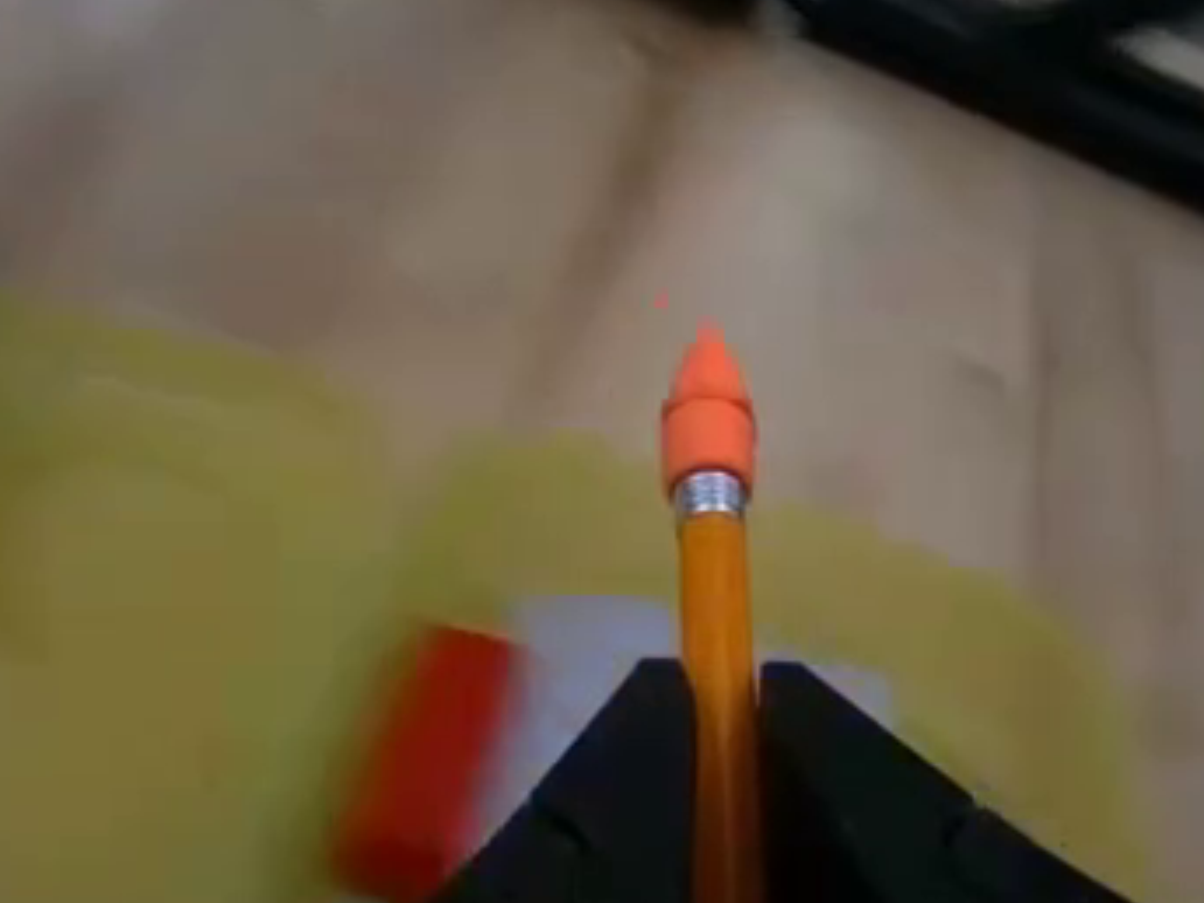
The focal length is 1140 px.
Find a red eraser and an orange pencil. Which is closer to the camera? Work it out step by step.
Red eraser: pixel (407, 827), depth ≈ 18.7 cm
Orange pencil: pixel (708, 404), depth ≈ 12.0 cm
Compare the depths: 12.0 < 18.7
Answer: orange pencil
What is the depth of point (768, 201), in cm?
36.1
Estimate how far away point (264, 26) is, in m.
0.340
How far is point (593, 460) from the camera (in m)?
0.266
